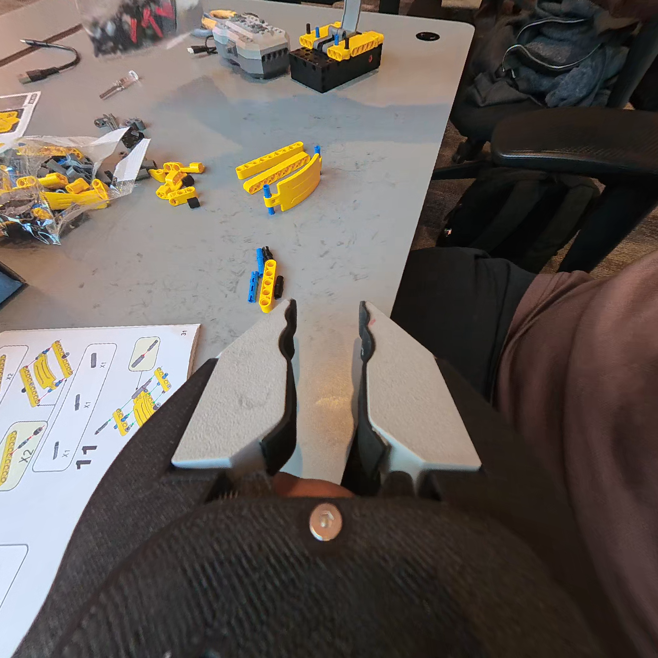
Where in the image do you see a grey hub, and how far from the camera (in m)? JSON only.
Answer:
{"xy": [249, 46], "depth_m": 0.317}

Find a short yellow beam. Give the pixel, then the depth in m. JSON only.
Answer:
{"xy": [267, 284], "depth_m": 0.190}

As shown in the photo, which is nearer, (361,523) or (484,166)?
(361,523)

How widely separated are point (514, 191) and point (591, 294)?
1.835ft

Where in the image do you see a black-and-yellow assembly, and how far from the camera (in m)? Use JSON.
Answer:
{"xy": [334, 53], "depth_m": 0.313}

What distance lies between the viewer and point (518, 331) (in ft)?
0.861

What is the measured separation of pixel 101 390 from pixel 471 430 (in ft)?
0.620

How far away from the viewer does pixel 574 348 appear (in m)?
0.184

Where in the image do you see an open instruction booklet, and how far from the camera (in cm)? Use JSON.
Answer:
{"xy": [89, 384], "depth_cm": 16.0}

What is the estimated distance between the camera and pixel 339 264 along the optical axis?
0.205 m

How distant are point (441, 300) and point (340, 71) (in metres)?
0.295

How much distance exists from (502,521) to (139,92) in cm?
50.0

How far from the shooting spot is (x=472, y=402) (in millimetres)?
78

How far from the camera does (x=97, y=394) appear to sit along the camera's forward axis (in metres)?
0.157

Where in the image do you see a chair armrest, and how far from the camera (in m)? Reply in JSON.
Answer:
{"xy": [576, 142], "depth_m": 0.262}

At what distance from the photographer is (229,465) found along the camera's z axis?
6.3cm

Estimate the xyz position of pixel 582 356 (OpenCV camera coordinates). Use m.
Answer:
(0.163, 0.018, 0.178)

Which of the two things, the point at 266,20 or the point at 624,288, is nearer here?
the point at 624,288

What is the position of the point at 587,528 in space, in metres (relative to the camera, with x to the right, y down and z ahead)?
(0.141, 0.109, 0.150)

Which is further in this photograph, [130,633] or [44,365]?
[44,365]

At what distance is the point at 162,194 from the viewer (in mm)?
235

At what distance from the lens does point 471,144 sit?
3.530ft
